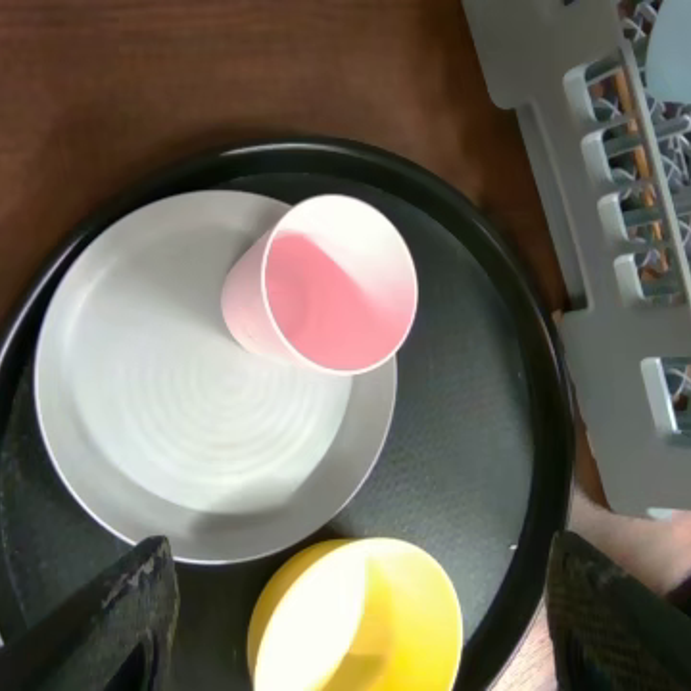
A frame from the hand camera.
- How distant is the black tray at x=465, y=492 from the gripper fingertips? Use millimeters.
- 328 millimeters.
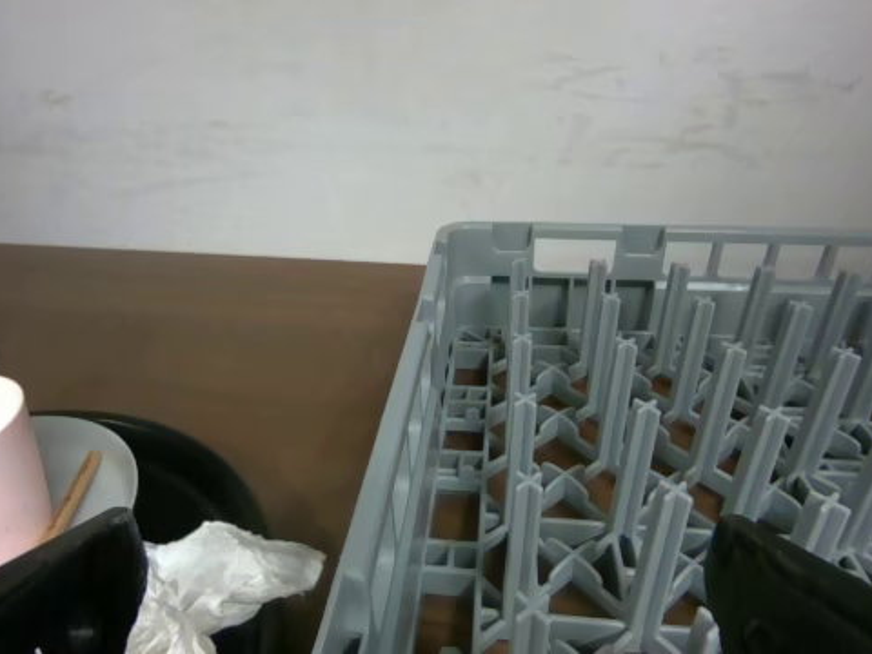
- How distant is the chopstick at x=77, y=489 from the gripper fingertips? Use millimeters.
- 314 millimeters.
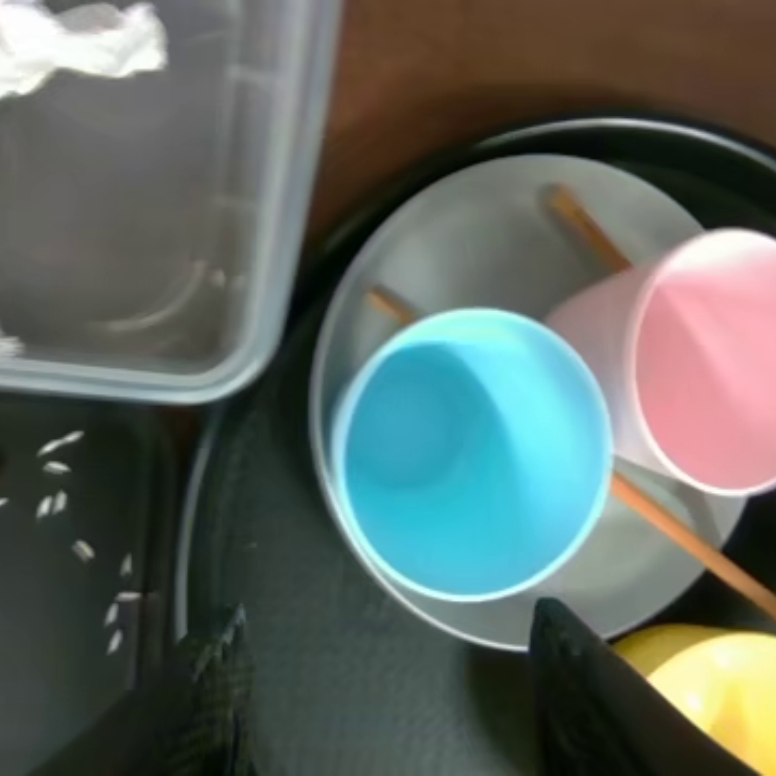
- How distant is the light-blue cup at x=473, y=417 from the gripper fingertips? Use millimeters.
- 175 millimeters.
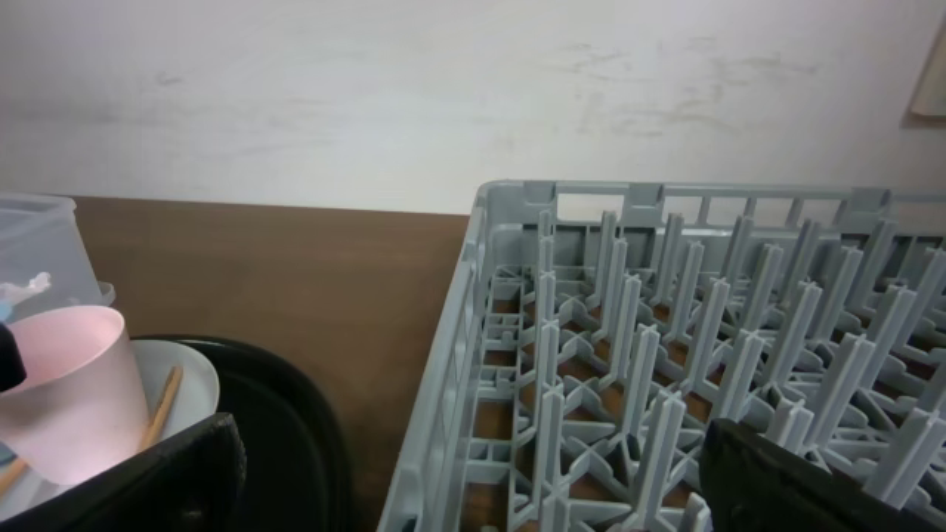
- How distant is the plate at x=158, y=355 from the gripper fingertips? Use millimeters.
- 359 millimeters.
